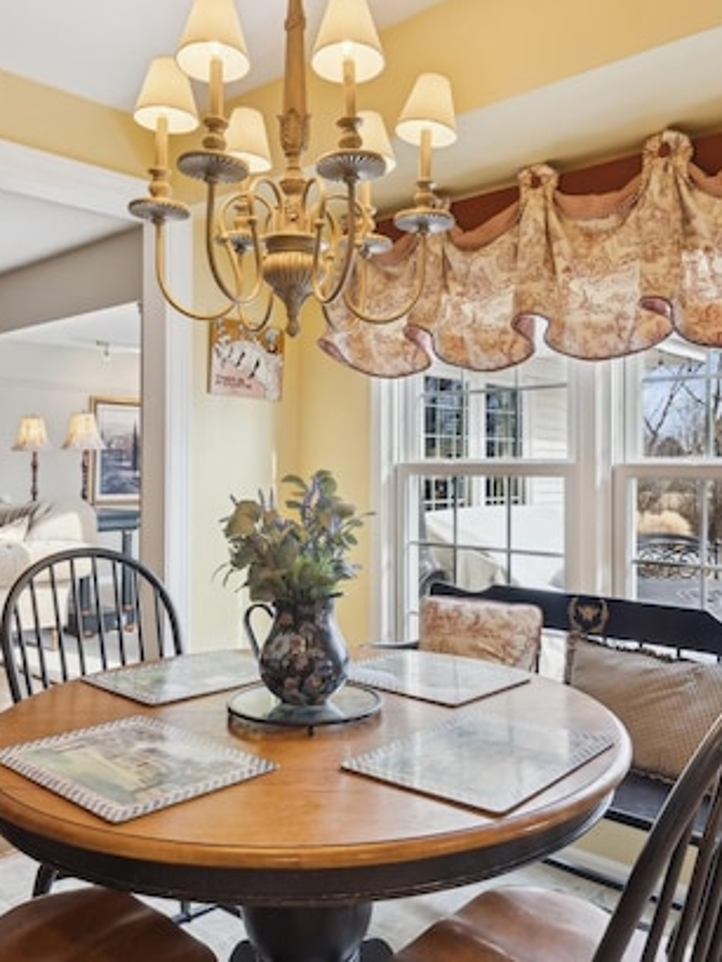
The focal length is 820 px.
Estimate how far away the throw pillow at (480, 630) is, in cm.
253.7
